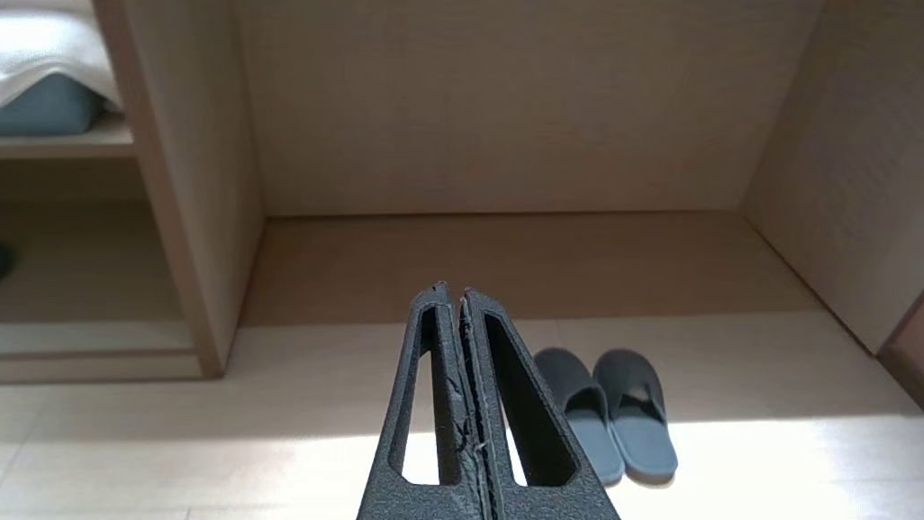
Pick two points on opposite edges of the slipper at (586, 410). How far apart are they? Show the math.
Actual span ≈ 24.5 cm
Endpoints: (551, 348), (623, 474)
Span in the image = √((623 − 551)² + (474 − 348)²) = 145 px
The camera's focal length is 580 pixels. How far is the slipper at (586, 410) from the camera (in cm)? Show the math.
Depth = focal length × actual span ÷ span in the image = 580 × 24.5 ÷ 145 = 98.0 cm
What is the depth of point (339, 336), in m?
1.09
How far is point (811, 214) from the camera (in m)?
1.19
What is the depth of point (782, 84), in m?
1.25
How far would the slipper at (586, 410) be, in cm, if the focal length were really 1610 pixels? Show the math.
Depth = focal length × actual span ÷ span in the image = 1610 × 24.5 ÷ 145 = 272.0 cm
